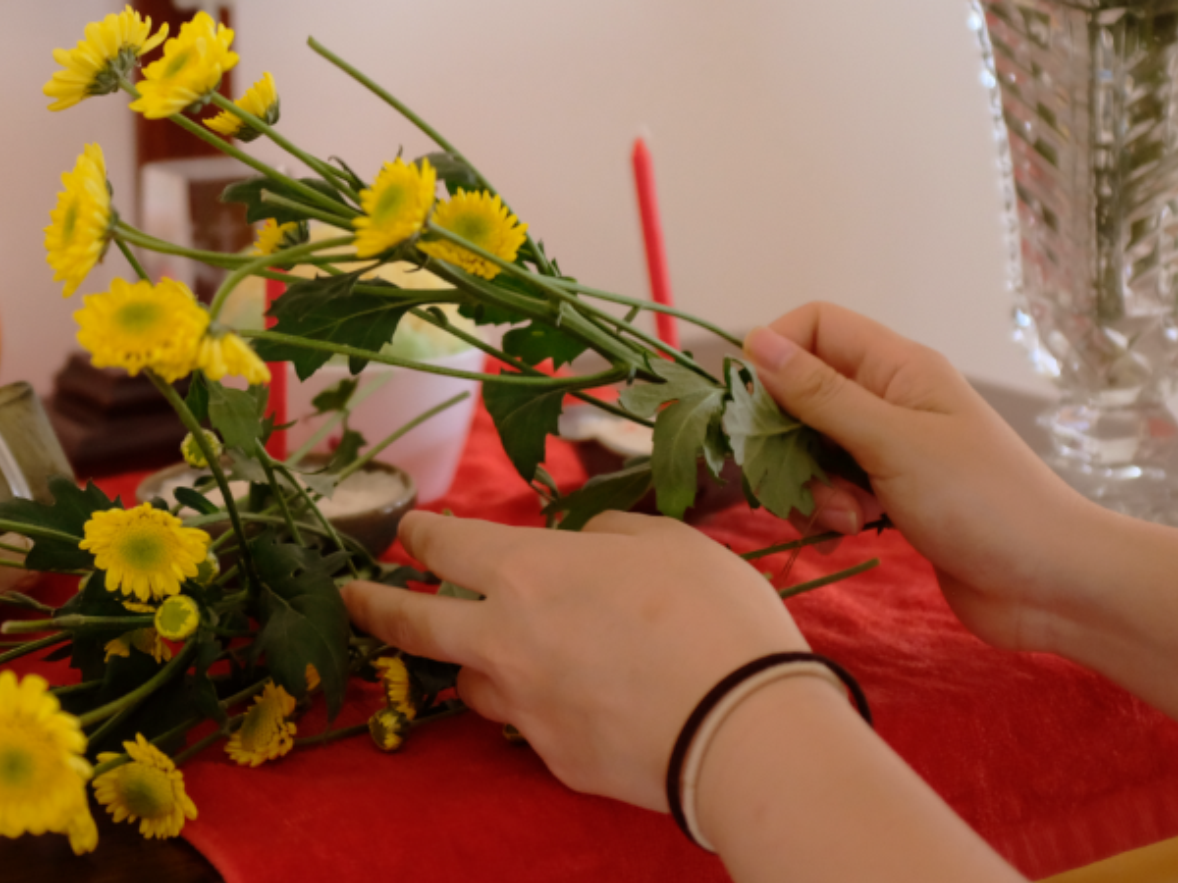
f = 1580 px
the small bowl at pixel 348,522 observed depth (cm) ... 53
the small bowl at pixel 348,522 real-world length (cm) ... 10
